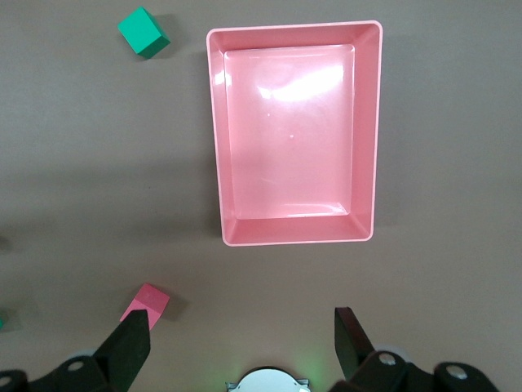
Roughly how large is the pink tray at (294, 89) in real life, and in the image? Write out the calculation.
Actual size ≈ 32.2 cm
Edge pixels: (294, 26), (303, 242)
Size in pixels = √((303 - 294)² + (242 - 26)²) = 216 px
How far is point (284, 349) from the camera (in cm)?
68.3
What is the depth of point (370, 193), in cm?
49.5
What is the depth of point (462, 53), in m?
0.516
